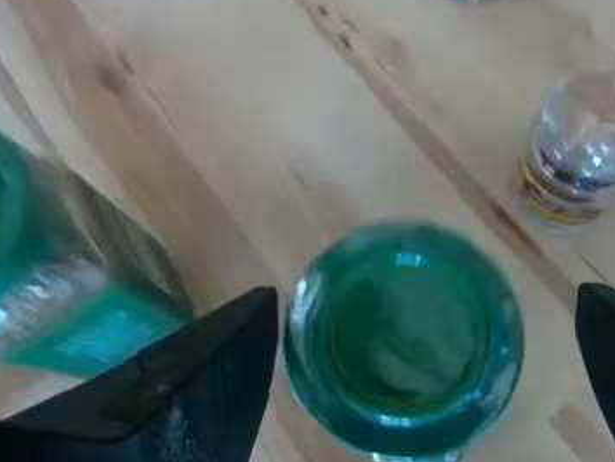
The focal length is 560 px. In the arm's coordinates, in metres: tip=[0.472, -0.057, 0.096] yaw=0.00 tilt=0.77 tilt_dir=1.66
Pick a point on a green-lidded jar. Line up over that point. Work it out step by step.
Green-lidded jar: at (407, 343)
Where the gripper would land: (428, 308)
Offset right in the image ~ -0.004 m
Offset up in the image ~ -0.008 m
Image right, in the arm's axes = (cos(yaw), sin(yaw)) = (cos(0.00), sin(0.00)) = (1.000, 0.000)
Image up, in the arm's axes = (-sin(yaw), cos(yaw)) = (0.000, 1.000)
Move = offset right * image right + offset up * image up = -0.004 * (1.000, 0.000) + (-0.008) * (0.000, 1.000) = (-0.004, -0.008) m
Goal = tip + move = (0.472, -0.057) + (-0.004, -0.008) = (0.468, -0.065) m
Length of the move = sqrt((-0.004)**2 + (-0.008)**2) = 0.009 m
Already lined up (within 0.02 m)? 0.009 < 0.02, so yes
